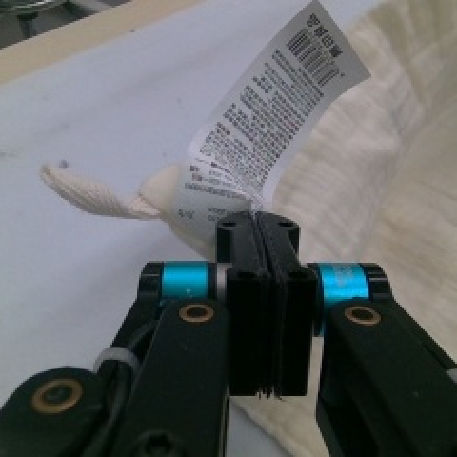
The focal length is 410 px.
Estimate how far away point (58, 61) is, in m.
0.288
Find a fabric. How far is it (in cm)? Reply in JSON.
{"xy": [450, 183], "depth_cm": 22.2}
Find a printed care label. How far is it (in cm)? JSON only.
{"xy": [307, 67], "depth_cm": 14.9}
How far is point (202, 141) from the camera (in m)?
0.138
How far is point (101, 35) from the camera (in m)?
0.313
